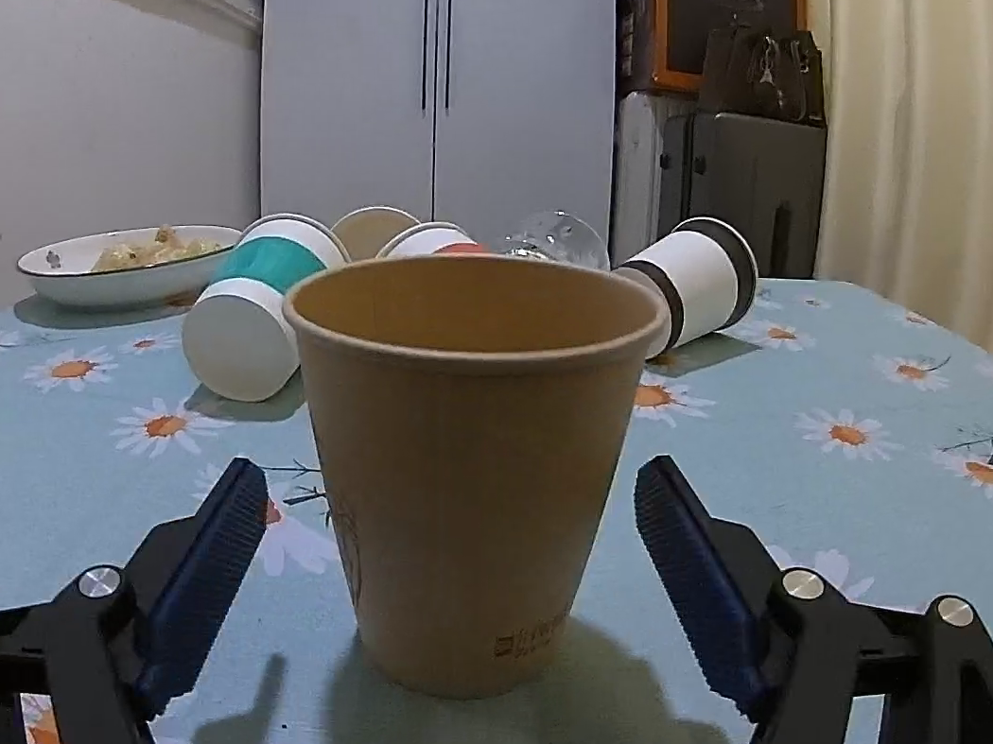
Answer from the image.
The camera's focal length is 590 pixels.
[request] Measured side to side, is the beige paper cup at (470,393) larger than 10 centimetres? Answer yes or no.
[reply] no
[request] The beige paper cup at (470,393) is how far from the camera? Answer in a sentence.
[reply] The beige paper cup at (470,393) appears at a camera distance of 0.080 metres.
